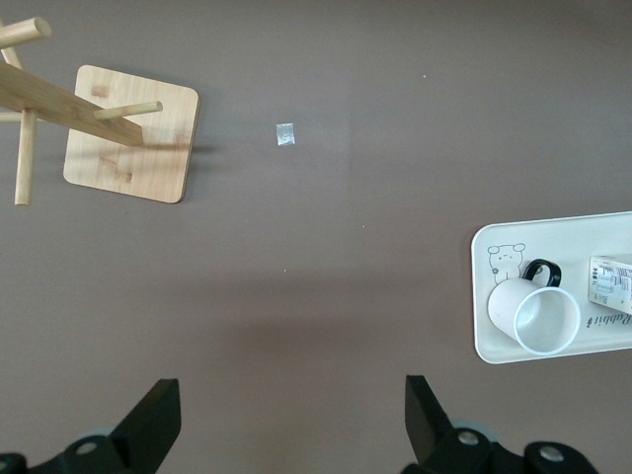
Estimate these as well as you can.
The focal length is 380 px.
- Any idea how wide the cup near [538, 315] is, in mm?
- 98 mm.
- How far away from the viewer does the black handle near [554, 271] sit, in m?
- 0.53 m.
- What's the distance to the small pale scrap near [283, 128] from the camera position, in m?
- 0.54 m.
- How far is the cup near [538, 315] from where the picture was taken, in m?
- 0.59 m.
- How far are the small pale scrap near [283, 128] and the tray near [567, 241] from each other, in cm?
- 46 cm.
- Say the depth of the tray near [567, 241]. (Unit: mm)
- 584 mm.
